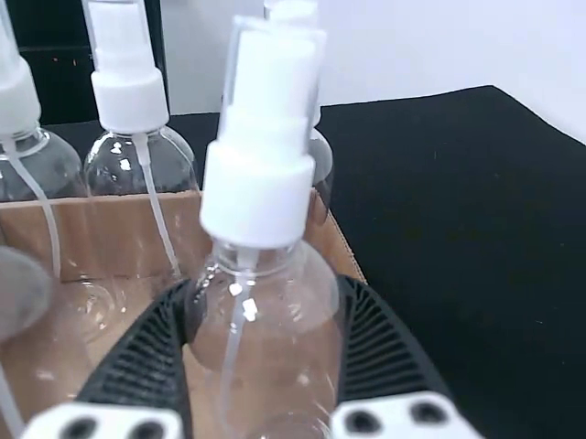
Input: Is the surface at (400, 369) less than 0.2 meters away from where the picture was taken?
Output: yes
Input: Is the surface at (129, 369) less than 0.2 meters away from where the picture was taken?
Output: yes
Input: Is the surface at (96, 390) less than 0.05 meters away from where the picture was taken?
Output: no
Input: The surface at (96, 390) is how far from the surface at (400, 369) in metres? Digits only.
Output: 0.062
